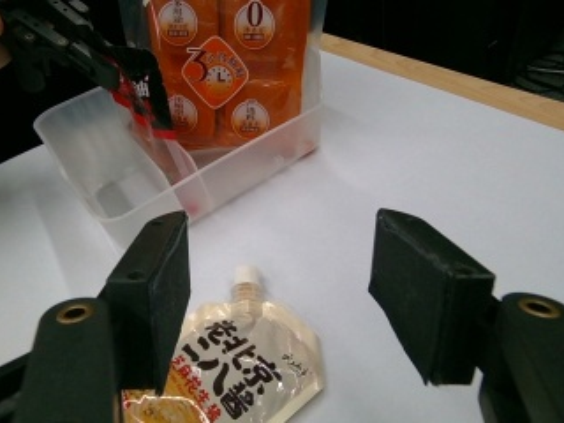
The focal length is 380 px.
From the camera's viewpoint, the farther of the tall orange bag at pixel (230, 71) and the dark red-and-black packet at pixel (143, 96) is the tall orange bag.
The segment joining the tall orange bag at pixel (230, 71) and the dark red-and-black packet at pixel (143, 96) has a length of 9.4 centimetres.
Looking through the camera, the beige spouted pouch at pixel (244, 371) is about 21.6 centimetres away.
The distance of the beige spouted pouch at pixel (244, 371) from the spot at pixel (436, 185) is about 21.5 centimetres.
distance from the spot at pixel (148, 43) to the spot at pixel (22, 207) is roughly 22.0 centimetres
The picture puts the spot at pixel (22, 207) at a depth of 38.4 centimetres.
